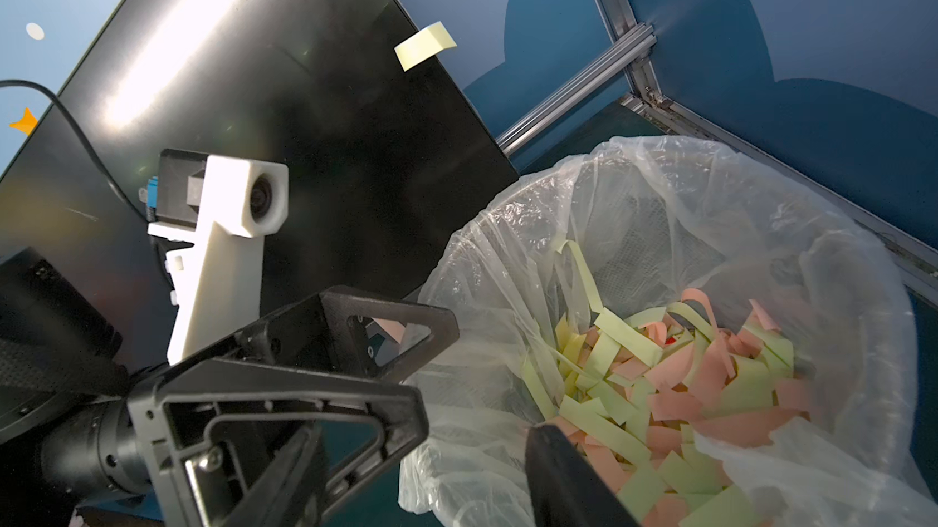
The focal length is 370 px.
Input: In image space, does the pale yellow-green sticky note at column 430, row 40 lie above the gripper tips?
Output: yes
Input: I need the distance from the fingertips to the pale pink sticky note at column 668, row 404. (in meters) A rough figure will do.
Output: 0.29 m
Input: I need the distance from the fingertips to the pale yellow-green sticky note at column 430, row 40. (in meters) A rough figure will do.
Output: 0.28 m
